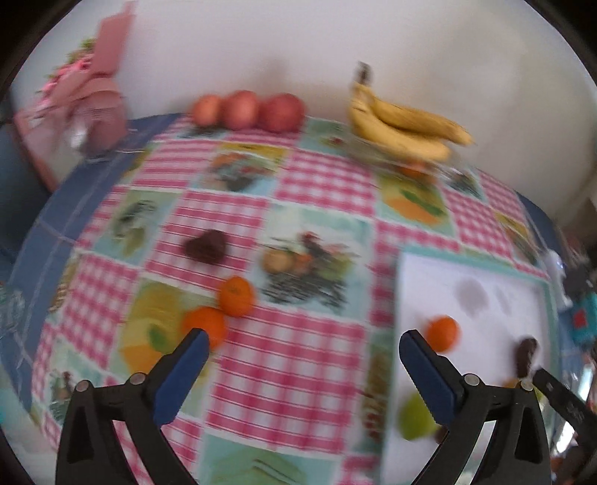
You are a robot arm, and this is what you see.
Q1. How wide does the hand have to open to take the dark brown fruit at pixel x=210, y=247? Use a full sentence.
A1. To fit around the dark brown fruit at pixel x=210, y=247, the fingers should spread 3.2 centimeters.

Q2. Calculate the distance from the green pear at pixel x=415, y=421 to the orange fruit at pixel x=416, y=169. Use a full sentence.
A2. The direct distance between the green pear at pixel x=415, y=421 and the orange fruit at pixel x=416, y=169 works out to 30.0 centimeters.

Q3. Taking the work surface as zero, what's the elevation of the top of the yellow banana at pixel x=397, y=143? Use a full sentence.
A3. Measured up from the work surface, the highest point of the yellow banana at pixel x=397, y=143 is at 9.0 centimeters.

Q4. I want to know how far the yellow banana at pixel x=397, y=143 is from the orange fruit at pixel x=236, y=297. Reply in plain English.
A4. Straight-line distance, the yellow banana at pixel x=397, y=143 to the orange fruit at pixel x=236, y=297: 27.2 centimeters.

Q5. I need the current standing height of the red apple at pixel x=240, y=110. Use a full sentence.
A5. As it sits, the red apple at pixel x=240, y=110 is 6.2 centimeters tall.

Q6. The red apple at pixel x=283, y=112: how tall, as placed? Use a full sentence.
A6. As it sits, the red apple at pixel x=283, y=112 is 5.8 centimeters tall.

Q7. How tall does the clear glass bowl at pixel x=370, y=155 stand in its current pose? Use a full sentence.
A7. The clear glass bowl at pixel x=370, y=155 rises 5.6 centimeters from the work surface.

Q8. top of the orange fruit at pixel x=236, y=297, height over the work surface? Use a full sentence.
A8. Measured up from the work surface, the highest point of the orange fruit at pixel x=236, y=297 is at 2.7 centimeters.

